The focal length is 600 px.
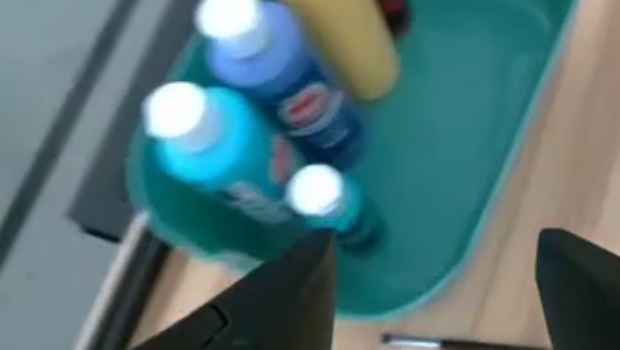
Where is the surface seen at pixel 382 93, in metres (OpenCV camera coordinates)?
(0.052, -0.058, 0.422)

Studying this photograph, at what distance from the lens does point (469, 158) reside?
0.390 meters

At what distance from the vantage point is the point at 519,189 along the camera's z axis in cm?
37.4

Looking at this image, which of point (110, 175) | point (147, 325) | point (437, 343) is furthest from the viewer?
point (110, 175)

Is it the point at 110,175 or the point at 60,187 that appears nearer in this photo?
the point at 110,175

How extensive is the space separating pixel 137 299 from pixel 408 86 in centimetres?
24.0

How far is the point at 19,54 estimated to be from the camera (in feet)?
6.011

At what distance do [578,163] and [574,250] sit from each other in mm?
307

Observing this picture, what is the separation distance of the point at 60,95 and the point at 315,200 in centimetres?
159.0

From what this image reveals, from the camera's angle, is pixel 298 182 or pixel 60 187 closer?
pixel 298 182

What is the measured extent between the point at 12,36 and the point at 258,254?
1.786 metres

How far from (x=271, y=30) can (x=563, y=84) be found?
0.208 meters

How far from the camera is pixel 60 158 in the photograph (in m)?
1.652

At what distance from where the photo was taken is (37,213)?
1.615 metres

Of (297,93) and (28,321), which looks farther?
(28,321)

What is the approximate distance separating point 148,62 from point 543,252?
701 mm

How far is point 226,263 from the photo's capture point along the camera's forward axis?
0.297 metres

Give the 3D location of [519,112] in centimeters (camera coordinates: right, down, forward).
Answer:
(14.0, -4.2, 38.6)

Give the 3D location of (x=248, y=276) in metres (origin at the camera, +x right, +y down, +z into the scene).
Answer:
(-0.008, 0.015, 0.088)

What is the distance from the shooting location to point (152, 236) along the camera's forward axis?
0.443m

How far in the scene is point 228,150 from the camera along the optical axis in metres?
0.295

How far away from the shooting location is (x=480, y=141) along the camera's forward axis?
0.390 metres

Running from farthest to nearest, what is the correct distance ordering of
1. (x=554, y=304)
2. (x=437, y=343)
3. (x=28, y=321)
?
(x=28, y=321) > (x=437, y=343) > (x=554, y=304)
